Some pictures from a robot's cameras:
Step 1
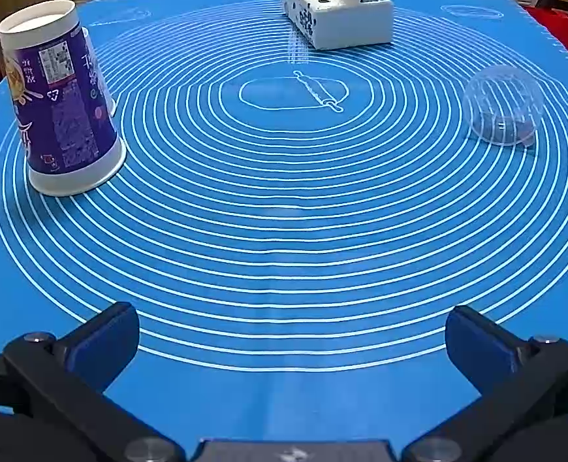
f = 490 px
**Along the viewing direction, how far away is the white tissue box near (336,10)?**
Estimated at 0.456 m.

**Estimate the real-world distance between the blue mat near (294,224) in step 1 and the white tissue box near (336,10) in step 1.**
roughly 0.270 m

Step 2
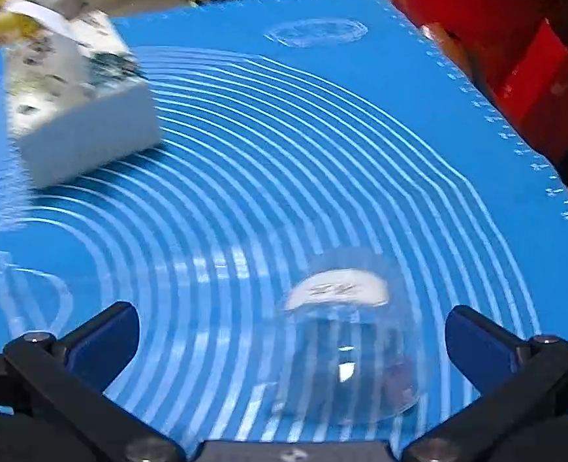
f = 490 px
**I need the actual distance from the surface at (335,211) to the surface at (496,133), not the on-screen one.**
Roughly 0.136 m in a straight line.

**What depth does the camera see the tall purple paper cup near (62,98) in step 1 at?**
Roughly 0.288 m.

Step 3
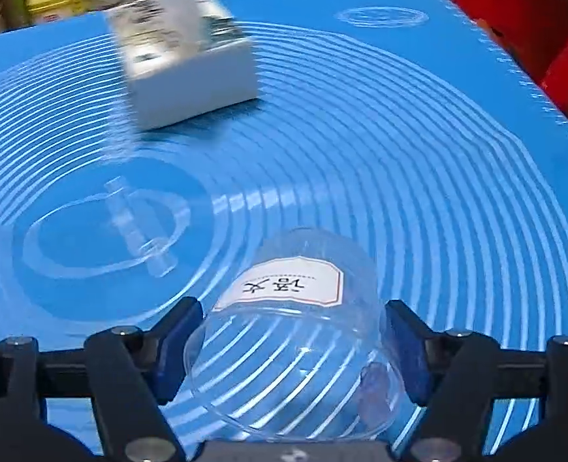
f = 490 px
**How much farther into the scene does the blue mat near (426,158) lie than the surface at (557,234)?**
0.048 m farther.

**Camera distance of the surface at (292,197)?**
0.287 m, roughly.

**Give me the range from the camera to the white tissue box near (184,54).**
It's roughly 0.307 m from the lens.

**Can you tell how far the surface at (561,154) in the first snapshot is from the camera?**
About 0.346 m from the camera.

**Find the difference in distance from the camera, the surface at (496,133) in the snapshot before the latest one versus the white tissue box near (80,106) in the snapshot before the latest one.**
Just about 0.045 m.

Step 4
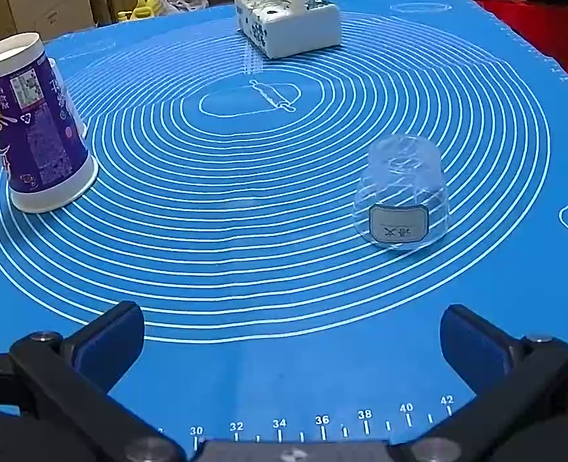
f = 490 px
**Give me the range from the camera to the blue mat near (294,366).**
0.237 m.

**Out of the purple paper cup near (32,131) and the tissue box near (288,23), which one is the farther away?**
It's the tissue box.

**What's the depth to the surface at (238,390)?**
Its depth is about 0.230 m.

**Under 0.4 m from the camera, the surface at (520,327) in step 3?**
Yes

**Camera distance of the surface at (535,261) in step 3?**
0.246 m from the camera.

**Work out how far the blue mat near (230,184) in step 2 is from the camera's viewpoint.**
Close to 0.280 m.

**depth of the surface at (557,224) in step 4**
Close to 0.286 m.

